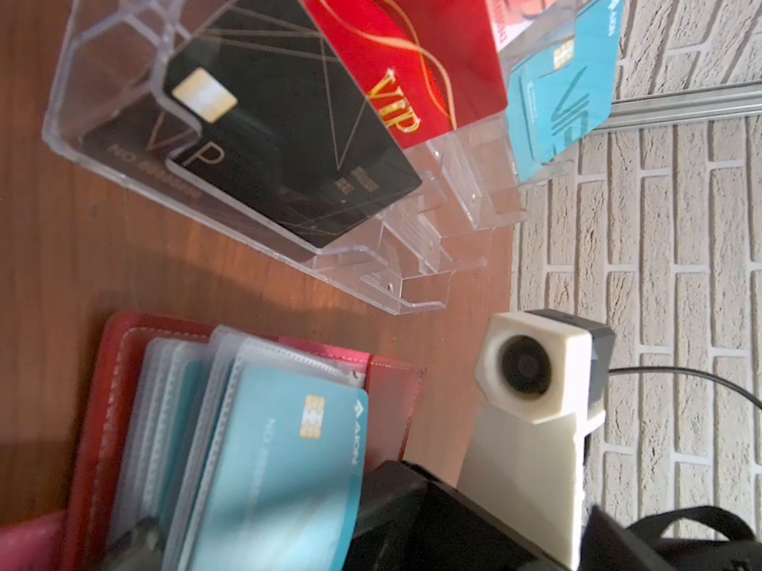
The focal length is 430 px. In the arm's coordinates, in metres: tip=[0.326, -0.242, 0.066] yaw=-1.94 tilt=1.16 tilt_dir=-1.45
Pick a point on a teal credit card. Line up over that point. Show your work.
Teal credit card: pixel (273, 538)
Where the gripper would land: (178, 484)
Gap right in the picture ≈ -0.004 m
Gap up in the picture ≈ -0.005 m
Picture right, in the arm's axes = (cos(yaw), sin(yaw)) = (cos(-1.94), sin(-1.94)) = (-0.361, -0.933)
Picture up, in the arm's axes = (-sin(yaw), cos(yaw)) = (0.933, -0.361)
Move = gap right · picture right + gap up · picture up = -0.004 · (-0.361, -0.933) + (-0.005) · (0.933, -0.361) = (-0.003, 0.006) m
Target = tip + move = (0.326, -0.242) + (-0.003, 0.006) = (0.323, -0.236) m
Length of the move = √((-0.003)² + 0.006²) = 0.007 m
Already lined up (within 0.02 m)? 0.007 < 0.02, so yes
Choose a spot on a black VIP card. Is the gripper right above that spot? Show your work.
Black VIP card: pixel (294, 147)
Where the gripper would land: (178, 484)
Gap right in the picture ≈ 0.009 m
Gap up in the picture ≈ 0.086 m
Picture right, in the arm's axes = (cos(yaw), sin(yaw)) = (cos(-1.94), sin(-1.94)) = (-0.361, -0.933)
Picture up, in the arm's axes = (-sin(yaw), cos(yaw)) = (0.933, -0.361)
Move = gap right · picture right + gap up · picture up = 0.009 · (-0.361, -0.933) + 0.086 · (0.933, -0.361) = (0.077, -0.039) m
Target = tip + move = (0.326, -0.242) + (0.077, -0.039) = (0.403, -0.281) m
Length of the move = √(0.077² + (-0.039)²) = 0.086 m
Lined up (within 0.02 m)? 0.086 ≥ 0.02, so no
